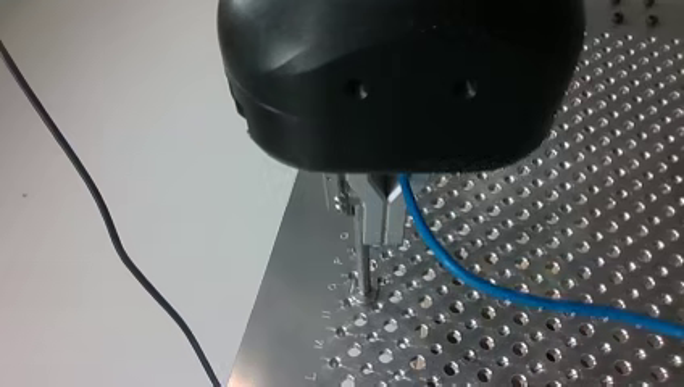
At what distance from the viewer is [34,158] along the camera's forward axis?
969mm

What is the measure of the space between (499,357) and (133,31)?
125.1 centimetres

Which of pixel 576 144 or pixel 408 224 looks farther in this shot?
pixel 576 144

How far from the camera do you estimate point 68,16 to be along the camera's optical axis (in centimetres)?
130.4

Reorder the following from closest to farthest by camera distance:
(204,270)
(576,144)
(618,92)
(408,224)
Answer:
(408,224) < (576,144) < (618,92) < (204,270)

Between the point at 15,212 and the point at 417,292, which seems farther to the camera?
the point at 15,212

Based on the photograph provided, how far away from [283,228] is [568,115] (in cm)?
25.0

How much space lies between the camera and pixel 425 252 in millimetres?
342

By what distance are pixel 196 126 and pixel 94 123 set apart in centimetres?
24.0

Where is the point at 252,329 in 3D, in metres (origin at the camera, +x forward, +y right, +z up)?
(0.320, -0.062, -0.079)

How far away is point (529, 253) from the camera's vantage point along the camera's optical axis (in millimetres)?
338

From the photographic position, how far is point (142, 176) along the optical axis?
3.136 ft

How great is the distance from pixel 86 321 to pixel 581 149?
0.739 metres

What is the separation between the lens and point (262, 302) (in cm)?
33.0

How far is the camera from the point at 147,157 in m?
0.985

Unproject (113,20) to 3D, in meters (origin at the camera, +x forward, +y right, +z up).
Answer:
(1.272, -0.604, 0.488)

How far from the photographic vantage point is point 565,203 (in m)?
0.358
